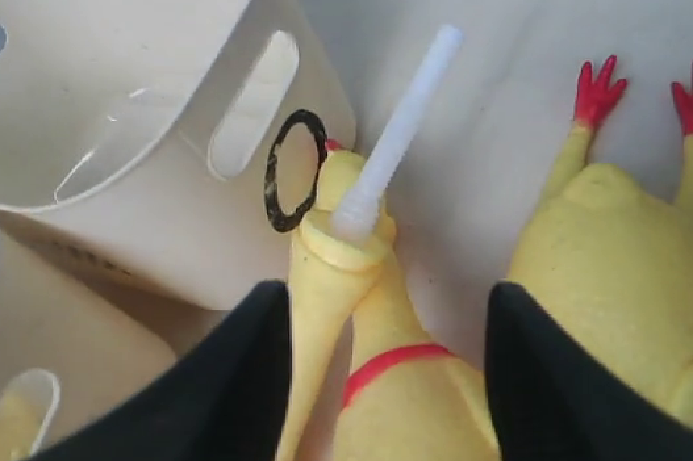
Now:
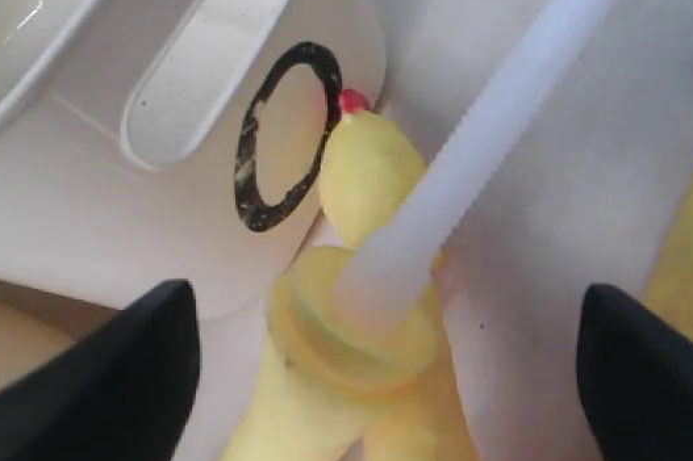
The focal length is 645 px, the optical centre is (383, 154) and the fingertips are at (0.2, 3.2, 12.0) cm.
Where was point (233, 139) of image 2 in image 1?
[263, 166]
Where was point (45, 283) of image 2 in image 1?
[158, 264]
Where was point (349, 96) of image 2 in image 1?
[331, 142]
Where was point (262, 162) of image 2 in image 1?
[280, 185]
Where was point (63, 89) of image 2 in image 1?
[184, 129]
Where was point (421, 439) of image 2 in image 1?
[385, 306]
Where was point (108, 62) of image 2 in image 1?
[203, 115]
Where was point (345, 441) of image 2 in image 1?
[343, 311]
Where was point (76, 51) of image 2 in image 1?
[190, 108]
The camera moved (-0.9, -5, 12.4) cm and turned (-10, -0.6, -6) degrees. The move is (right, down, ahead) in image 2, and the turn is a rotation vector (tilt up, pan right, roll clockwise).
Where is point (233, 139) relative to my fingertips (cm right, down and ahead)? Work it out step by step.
Match in image 1: (263, 166)
Lens distortion: small
Corrected for the turn = (263, 166) rotated by (10, 0.6, 6) degrees = (274, 40)
Shift in y = 40 - 139 = -99 px
Pixels from centre = 40 - 154 = -114 px
Depth = (focal length * move down - pixels from centre * move ahead) / shift = (645 * (-5) - (-114) * 12.4) / (-99) = (-3225 - (-1413.6)) / (-99) = -1811.4 / (-99) = 18.3 cm
Right of the camera = (x - centre x) * depth / focal length = (233 - 383) * 18.3 / 645 = -4.3 cm
Down from the camera = (y - centre y) * depth / focal length = (139 - 154) * 18.3 / 645 = -0.4 cm
From the fingertips = (right, down, depth) - fingertips = (-4.3, -0.4, 18.3) - (0.2, 3.2, 12.0) = (-4.5, -3.6, 6.3) cm
Between the fingers? no
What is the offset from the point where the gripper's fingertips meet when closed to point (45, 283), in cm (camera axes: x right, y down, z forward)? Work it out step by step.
Match in image 1: (158, 264)
Lens distortion: small
Corrected for the turn = (158, 264) rotated by (10, 0.6, 6) degrees = (164, 127)
Shift in y = 127 - 283 = -156 px
Pixels from centre = 127 - 154 = -27 px
Depth = (focal length * move down - pixels from centre * move ahead) / shift = (645 * (-5) - (-27) * 12.4) / (-156) = (-3225 - (-334.8)) / (-156) = -2890.2 / (-156) = 18.5 cm
Right of the camera = (x - centre x) * depth / focal length = (45 - 383) * 18.5 / 645 = -9.7 cm
Down from the camera = (y - centre y) * depth / focal length = (283 - 154) * 18.5 / 645 = 3.7 cm
From the fingertips = (right, down, depth) - fingertips = (-9.7, 3.7, 18.5) - (0.2, 3.2, 12.0) = (-9.9, 0.5, 6.5) cm
Between the fingers? no
